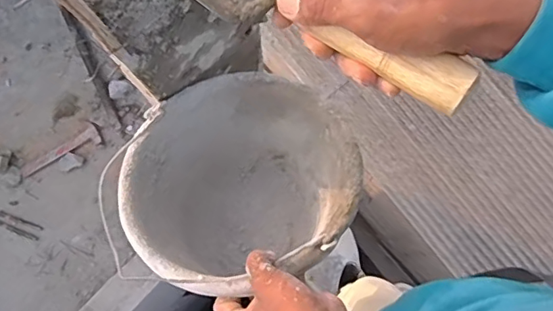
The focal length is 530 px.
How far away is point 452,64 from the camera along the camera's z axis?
0.311m

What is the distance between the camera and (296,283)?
1.418 ft

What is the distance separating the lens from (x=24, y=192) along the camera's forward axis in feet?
5.232

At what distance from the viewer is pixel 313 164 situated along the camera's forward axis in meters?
0.632

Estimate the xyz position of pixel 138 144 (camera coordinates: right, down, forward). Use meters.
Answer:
(-0.145, -0.011, 0.547)

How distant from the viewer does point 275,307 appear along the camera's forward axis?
1.377 ft

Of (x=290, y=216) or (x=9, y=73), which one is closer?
(x=290, y=216)

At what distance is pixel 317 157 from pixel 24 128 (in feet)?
4.375

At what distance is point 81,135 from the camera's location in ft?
5.342

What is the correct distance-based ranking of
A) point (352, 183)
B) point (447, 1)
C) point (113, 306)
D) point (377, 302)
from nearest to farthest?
1. point (447, 1)
2. point (352, 183)
3. point (377, 302)
4. point (113, 306)

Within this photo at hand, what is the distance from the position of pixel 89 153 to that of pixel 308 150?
117.1 centimetres

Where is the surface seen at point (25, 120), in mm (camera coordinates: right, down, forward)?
(-803, -111, 1649)

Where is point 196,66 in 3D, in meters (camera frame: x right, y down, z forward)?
(-0.088, -0.097, 0.571)

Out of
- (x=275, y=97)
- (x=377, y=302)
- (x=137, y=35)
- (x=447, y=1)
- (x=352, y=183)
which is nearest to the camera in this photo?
(x=447, y=1)

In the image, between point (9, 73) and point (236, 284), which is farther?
point (9, 73)

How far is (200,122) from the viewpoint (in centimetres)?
69.1

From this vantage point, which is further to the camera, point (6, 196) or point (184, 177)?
point (6, 196)

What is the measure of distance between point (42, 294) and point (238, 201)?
3.723 ft

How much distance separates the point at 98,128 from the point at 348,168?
1.264 meters

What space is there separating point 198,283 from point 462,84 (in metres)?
0.293

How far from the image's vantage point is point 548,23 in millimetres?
290

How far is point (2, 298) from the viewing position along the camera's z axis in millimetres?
1552

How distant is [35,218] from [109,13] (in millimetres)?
1332
